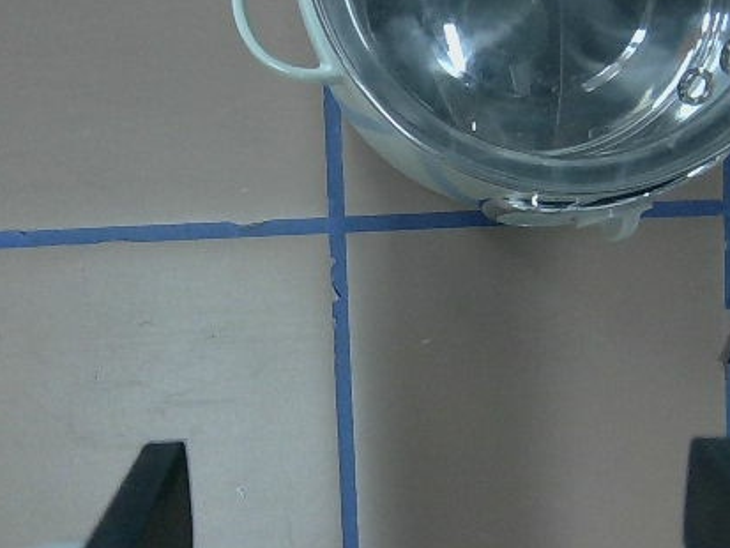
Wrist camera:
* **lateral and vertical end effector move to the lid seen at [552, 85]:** 74mm to the right / 73mm up
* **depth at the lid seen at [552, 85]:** 434mm
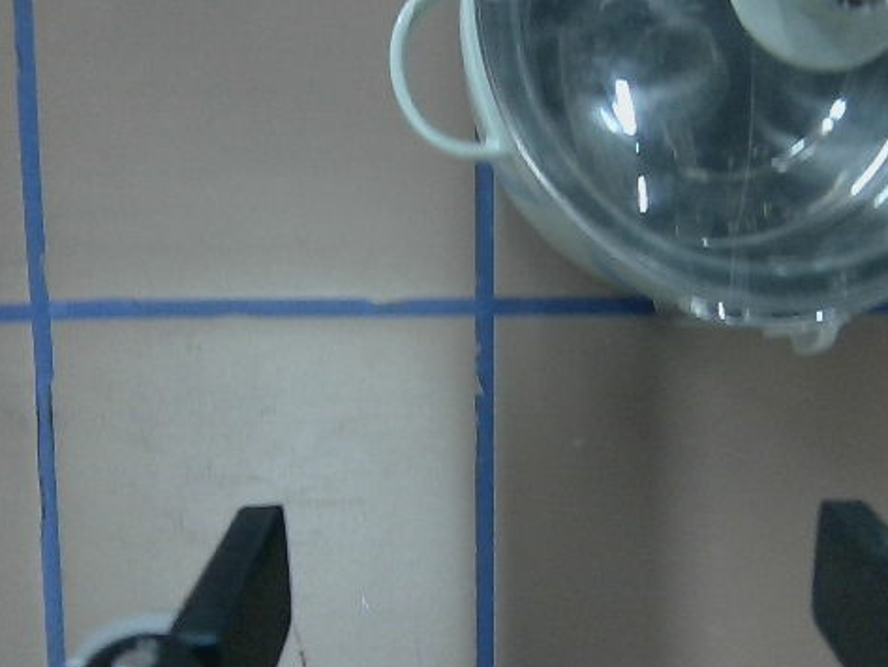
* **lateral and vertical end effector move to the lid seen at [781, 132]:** 119mm to the right / 69mm up
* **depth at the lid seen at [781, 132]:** 408mm
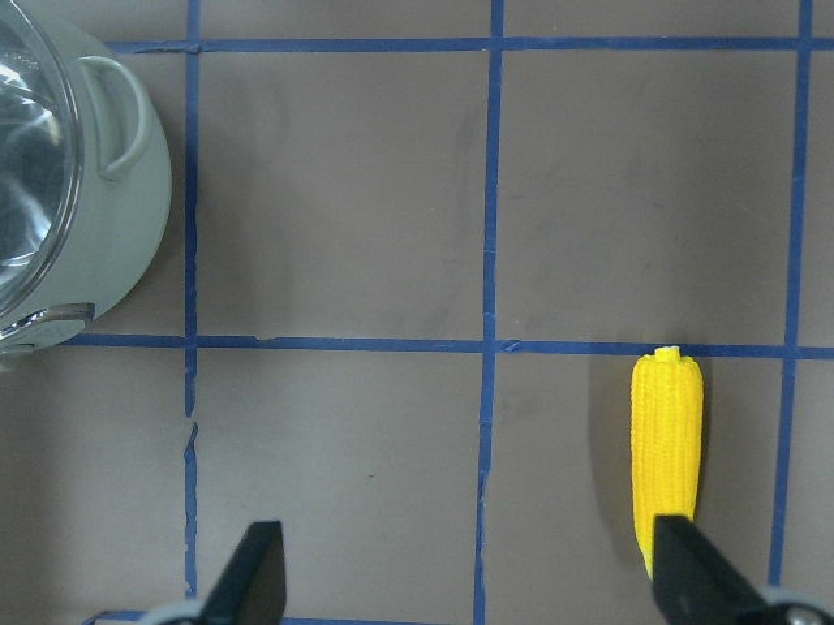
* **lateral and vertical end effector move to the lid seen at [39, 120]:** 284mm to the left / 167mm up
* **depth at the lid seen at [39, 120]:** 427mm
